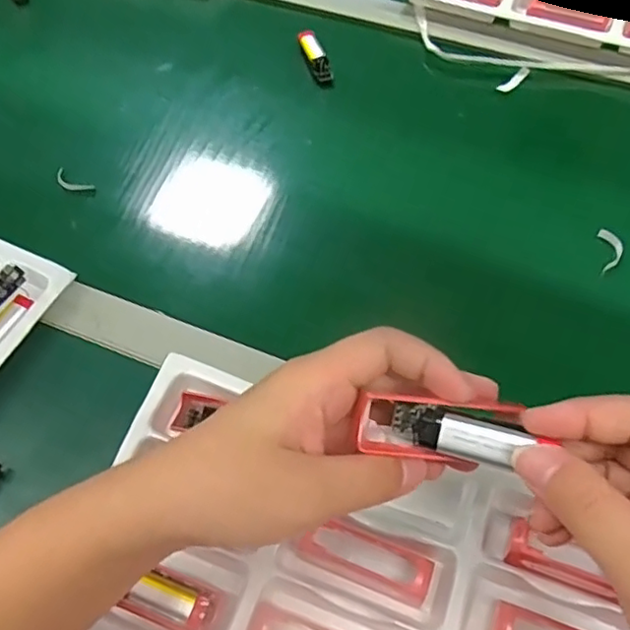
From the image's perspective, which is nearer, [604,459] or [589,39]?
[604,459]

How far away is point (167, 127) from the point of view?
1.000m

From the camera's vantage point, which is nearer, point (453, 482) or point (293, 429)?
point (293, 429)

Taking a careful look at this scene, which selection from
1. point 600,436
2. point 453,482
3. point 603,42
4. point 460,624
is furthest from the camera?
point 603,42

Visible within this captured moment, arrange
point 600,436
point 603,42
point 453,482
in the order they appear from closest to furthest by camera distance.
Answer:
point 600,436, point 453,482, point 603,42

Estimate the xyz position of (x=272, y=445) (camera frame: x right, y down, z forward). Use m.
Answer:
(-0.017, 0.053, 0.252)

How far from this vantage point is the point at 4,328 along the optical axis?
46.5cm

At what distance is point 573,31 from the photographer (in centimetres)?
63.4

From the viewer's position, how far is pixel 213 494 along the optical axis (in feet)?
0.808

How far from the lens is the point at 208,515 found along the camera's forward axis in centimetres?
24.7

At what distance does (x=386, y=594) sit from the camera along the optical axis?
355 mm

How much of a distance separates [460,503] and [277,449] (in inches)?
7.45

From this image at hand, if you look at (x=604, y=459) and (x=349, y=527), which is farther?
(x=349, y=527)

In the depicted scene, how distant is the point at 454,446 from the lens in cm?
25.6

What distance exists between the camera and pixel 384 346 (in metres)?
0.272

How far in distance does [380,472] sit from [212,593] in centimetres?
15.8

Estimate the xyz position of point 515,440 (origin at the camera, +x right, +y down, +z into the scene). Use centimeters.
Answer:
(8.0, 5.0, 24.6)

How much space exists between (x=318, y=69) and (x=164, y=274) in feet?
2.024

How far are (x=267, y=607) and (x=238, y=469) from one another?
0.483ft

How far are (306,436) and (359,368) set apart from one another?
3.7cm

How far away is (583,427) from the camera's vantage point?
24.0 cm

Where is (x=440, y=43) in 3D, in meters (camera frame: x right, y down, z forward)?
(0.130, -0.281, 0.639)

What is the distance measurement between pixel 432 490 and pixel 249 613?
0.135 meters
